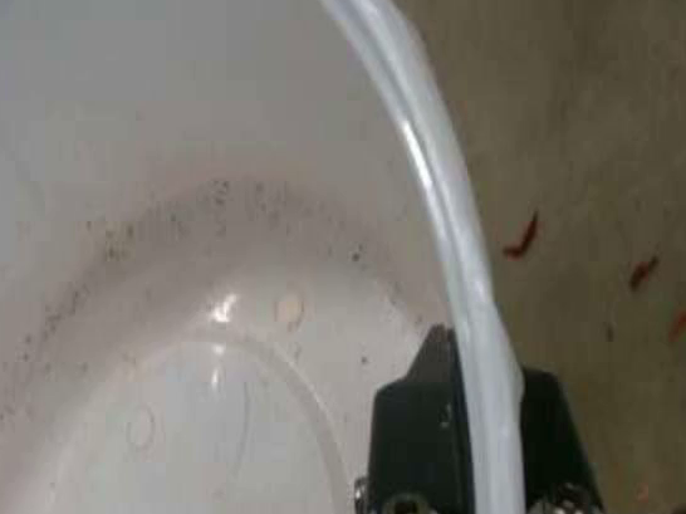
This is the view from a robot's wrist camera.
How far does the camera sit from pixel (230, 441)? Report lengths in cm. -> 19.5 cm
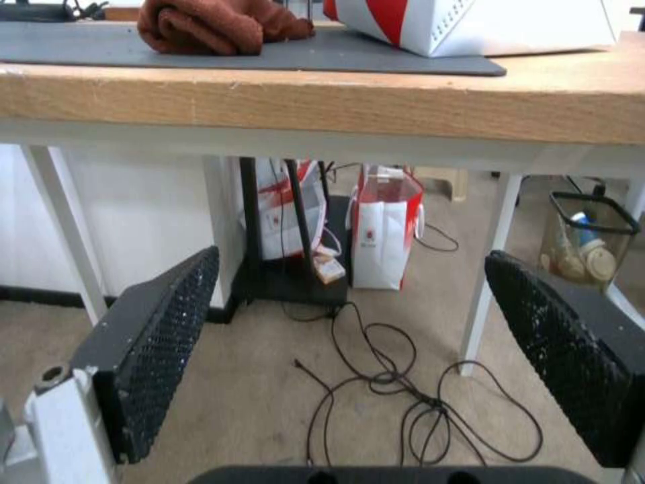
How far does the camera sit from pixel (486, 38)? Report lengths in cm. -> 27.0 cm
